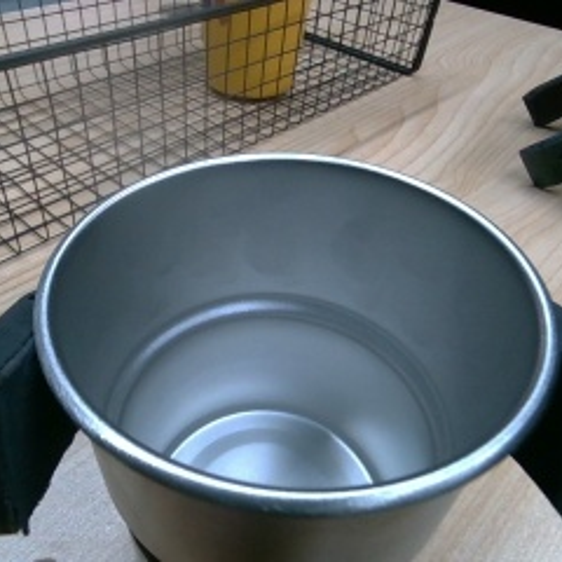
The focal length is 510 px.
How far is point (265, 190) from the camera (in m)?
0.099
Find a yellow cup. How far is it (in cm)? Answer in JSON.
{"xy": [254, 38], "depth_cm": 30.0}
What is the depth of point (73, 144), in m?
0.285
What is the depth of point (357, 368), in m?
0.116
